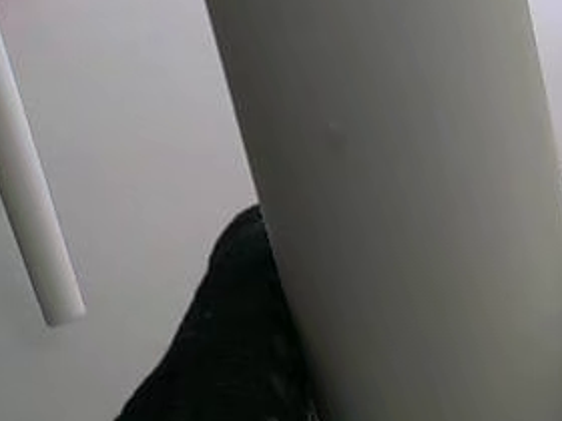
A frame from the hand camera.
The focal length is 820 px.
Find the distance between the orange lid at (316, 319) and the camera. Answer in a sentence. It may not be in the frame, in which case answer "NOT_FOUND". NOT_FOUND
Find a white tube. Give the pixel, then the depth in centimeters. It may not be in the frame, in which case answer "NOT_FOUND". (378, 125), 6.2cm
